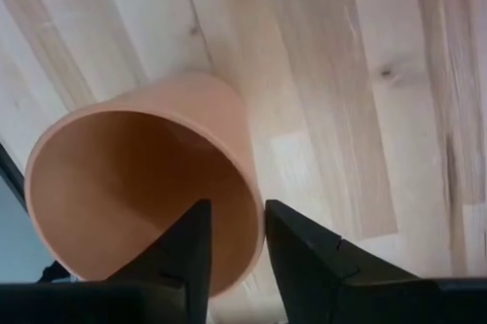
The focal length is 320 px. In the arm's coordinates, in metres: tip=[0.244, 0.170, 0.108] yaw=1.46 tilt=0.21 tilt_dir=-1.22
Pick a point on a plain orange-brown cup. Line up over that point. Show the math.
Plain orange-brown cup: pixel (146, 153)
Where the gripper would land: (266, 112)
Error right in the picture: about -0.067 m
Error up in the picture: about -0.014 m
Picture right, in the arm's axes = (cos(yaw), sin(yaw)) = (cos(1.46), sin(1.46)) = (0.111, 0.994)
Picture up, in the arm's axes = (-sin(yaw), cos(yaw)) = (-0.994, 0.111)
Move = error right * picture right + error up * picture up = -0.067 * (0.111, 0.994) + (-0.014) * (-0.994, 0.111) = (0.006, -0.068) m
Target = tip + move = (0.244, 0.170) + (0.006, -0.068) = (0.250, 0.102) m
Distance to move = sqrt(0.006^2 + (-0.068)^2) = 0.068 m
Lined up before moving (within 0.02 m)? 0.068 >= 0.02, so no
